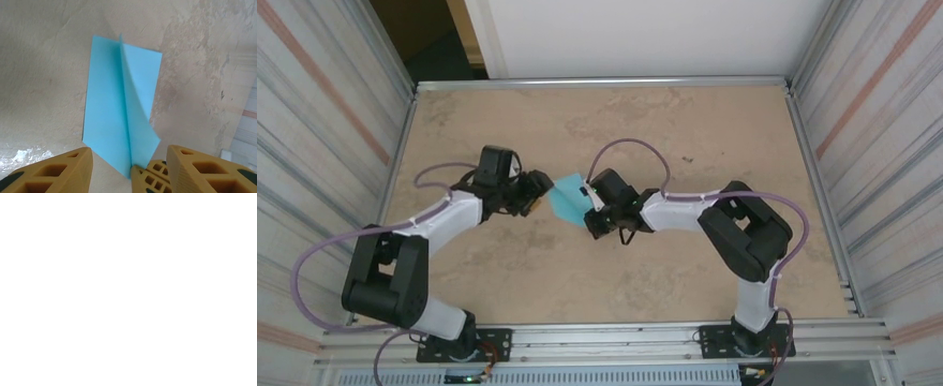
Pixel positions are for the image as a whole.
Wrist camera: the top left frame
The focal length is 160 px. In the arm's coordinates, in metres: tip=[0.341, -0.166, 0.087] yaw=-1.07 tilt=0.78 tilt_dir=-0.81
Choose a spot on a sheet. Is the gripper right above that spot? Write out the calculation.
Sheet: pixel (108, 112)
Going straight down, the gripper lands at: (75, 118)
Offset right in the picture ~ 0.036 m
Offset up in the picture ~ -0.005 m (as if seen from straight overhead; perspective puts the point's pixel above the landing spot)
Picture right, in the arm's axes = (cos(yaw), sin(yaw)) = (cos(-1.07), sin(-1.07)) = (0.480, -0.877)
Picture up, in the arm's axes = (-sin(yaw), cos(yaw)) = (0.877, 0.480)
Move = offset right * picture right + offset up * picture up = 0.036 * (0.480, -0.877) + (-0.005) * (0.877, 0.480) = (0.013, -0.034) m
Target = tip + move = (0.341, -0.166) + (0.013, -0.034) = (0.354, -0.200) m
Distance to move = sqrt(0.013**2 + (-0.034)**2) = 0.036 m
Lined up (within 0.02 m)? 0.036 >= 0.02, so no
